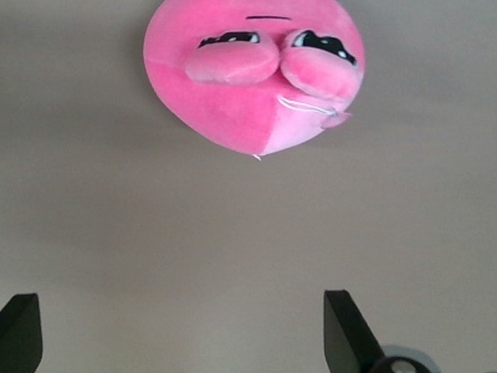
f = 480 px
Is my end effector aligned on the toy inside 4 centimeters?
nope
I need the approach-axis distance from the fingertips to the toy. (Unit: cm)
~14.5 centimeters
